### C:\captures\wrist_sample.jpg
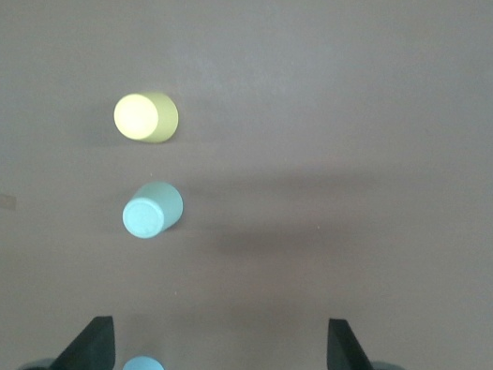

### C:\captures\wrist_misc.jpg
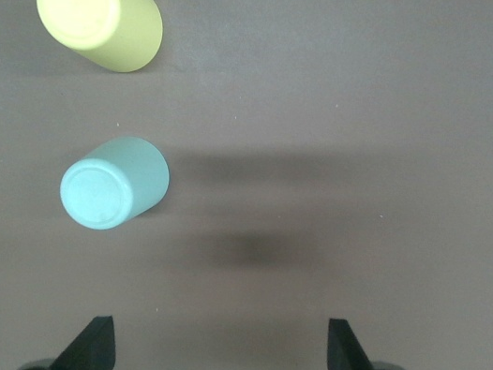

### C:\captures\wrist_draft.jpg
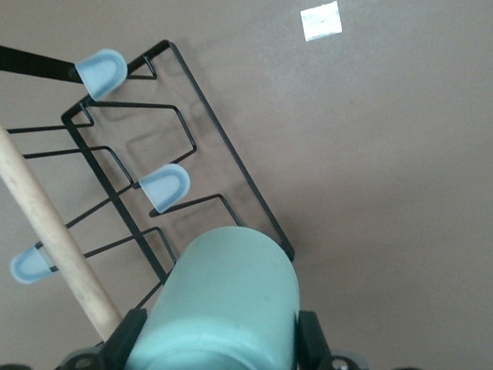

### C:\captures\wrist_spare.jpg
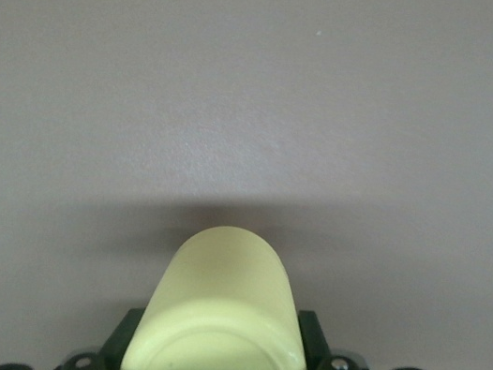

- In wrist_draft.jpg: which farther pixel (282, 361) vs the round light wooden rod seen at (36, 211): The round light wooden rod seen at (36, 211).
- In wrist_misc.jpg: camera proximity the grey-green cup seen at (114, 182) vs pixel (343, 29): The grey-green cup seen at (114, 182).
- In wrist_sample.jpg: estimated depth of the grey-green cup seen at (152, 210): 480 mm.
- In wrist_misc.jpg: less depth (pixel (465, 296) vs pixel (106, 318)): Pixel (106, 318).
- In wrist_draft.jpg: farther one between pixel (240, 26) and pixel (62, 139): Pixel (62, 139).
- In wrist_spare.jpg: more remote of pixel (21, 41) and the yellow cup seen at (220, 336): Pixel (21, 41).
